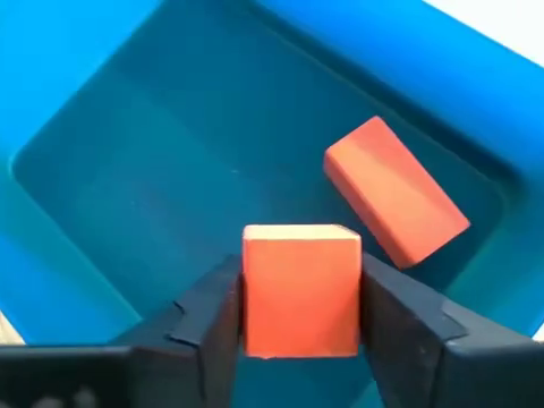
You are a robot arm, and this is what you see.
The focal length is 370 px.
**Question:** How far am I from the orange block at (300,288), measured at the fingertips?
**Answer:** about 1.9 centimeters

